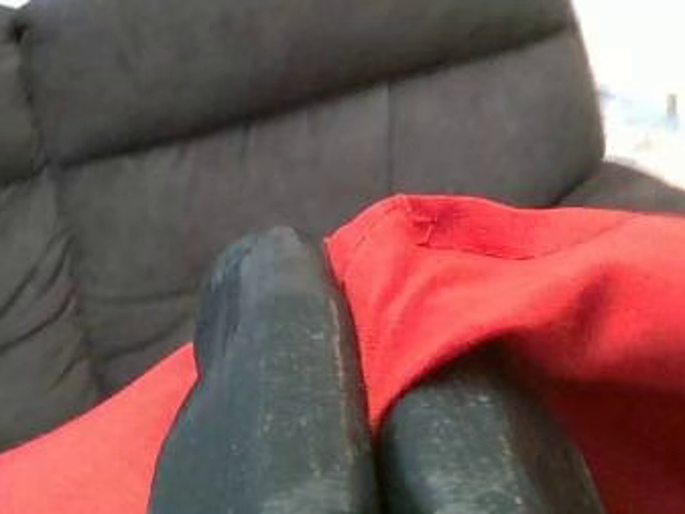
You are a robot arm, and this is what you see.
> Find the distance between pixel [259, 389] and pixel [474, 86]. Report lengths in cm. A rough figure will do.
94 cm.
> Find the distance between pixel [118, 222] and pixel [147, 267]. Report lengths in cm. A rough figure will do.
6 cm.
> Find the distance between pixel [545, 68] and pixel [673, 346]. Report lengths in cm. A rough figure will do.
97 cm.
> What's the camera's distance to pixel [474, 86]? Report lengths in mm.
969 mm.
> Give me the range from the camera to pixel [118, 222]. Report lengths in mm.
919 mm.
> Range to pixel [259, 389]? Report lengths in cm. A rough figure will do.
6 cm.
